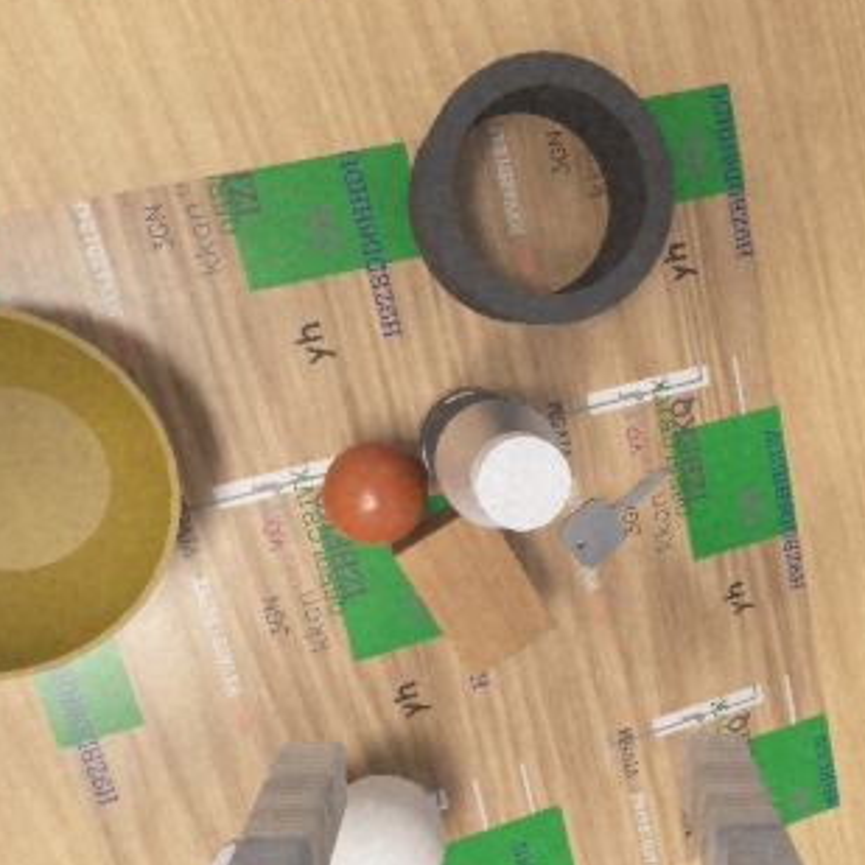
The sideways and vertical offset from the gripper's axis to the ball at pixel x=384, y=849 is 0.053 m to the left and 0.156 m down.
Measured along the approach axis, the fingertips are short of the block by 0.220 m.
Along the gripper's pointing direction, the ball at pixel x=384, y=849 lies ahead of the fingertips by 0.176 m.
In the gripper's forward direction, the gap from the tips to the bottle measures 0.139 m.
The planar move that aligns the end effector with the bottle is 0.005 m to the left and 0.016 m up.
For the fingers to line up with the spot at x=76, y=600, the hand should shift 0.169 m to the left.
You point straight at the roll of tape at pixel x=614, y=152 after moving 0.043 m to the right and 0.114 m up.
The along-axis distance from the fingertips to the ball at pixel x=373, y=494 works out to 0.202 m.
